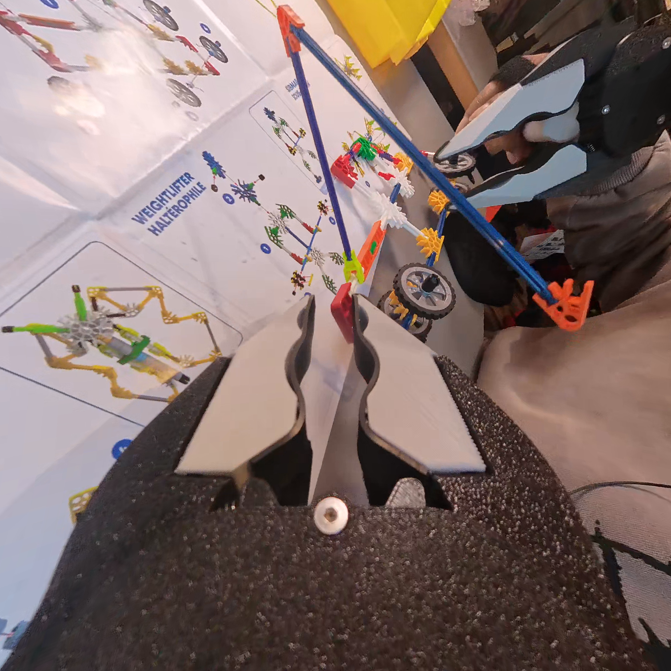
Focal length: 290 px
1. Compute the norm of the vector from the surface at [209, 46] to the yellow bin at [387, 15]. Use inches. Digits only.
10.3
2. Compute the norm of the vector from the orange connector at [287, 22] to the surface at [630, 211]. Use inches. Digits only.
14.4
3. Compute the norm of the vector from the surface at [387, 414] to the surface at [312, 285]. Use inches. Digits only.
5.1
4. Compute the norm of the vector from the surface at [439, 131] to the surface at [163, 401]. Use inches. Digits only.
23.1
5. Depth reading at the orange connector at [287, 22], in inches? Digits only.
4.5
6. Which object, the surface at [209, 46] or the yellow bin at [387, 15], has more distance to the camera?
yellow bin at [387, 15]
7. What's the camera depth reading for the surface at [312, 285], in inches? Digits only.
7.5
